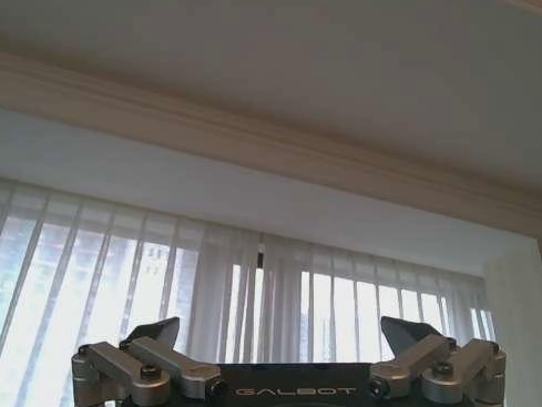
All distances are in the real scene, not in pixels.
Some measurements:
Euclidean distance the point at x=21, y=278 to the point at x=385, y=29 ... 2.1 m.
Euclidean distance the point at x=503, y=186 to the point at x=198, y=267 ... 1.8 m.
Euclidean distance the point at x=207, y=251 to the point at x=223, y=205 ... 0.4 m.
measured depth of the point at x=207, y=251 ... 2.7 m.
